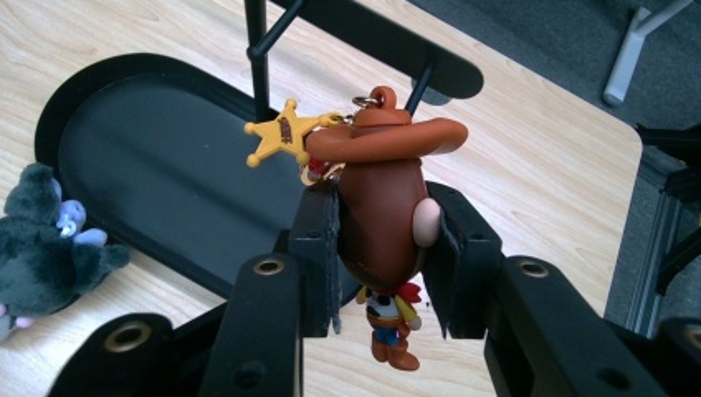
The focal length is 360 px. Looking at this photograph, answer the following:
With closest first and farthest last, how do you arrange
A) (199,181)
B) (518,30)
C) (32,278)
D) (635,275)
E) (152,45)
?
1. (32,278)
2. (199,181)
3. (152,45)
4. (635,275)
5. (518,30)

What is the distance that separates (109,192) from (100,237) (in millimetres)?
61

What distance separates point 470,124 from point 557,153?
104mm

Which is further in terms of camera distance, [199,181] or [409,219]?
[199,181]

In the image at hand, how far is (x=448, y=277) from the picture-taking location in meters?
0.079

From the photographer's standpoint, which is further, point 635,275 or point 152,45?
point 635,275

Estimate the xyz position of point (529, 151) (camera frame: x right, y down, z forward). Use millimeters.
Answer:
(193, -50, 385)

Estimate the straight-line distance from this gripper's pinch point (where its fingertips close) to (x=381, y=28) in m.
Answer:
0.094

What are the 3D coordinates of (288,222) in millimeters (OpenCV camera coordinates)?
(-54, 22, 320)

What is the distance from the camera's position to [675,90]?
1.372 metres

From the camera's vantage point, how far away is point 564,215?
371mm

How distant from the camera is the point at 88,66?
11.67 inches

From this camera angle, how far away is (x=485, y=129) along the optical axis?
382 millimetres

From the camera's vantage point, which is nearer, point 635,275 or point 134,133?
point 134,133

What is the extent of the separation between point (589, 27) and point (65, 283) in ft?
5.783

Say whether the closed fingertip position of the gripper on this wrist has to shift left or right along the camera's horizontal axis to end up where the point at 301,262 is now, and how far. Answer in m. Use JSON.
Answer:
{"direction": "left", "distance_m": 0.019}

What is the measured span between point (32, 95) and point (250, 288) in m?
0.375

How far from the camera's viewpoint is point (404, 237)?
90 millimetres

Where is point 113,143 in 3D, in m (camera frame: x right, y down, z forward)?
(-0.206, -0.048, 0.311)

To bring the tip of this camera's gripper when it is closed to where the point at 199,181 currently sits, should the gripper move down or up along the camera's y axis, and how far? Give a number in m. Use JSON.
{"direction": "up", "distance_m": 0.022}

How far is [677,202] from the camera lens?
1.197m

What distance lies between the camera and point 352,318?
1.013 ft

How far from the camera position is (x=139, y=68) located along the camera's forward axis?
32.2 centimetres

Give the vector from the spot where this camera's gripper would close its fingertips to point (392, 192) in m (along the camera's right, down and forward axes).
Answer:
(0.002, -0.008, -0.023)

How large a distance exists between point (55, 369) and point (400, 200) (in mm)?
316

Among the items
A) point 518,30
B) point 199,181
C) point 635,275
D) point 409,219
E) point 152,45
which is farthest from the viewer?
point 518,30

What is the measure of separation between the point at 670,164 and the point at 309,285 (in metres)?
1.616
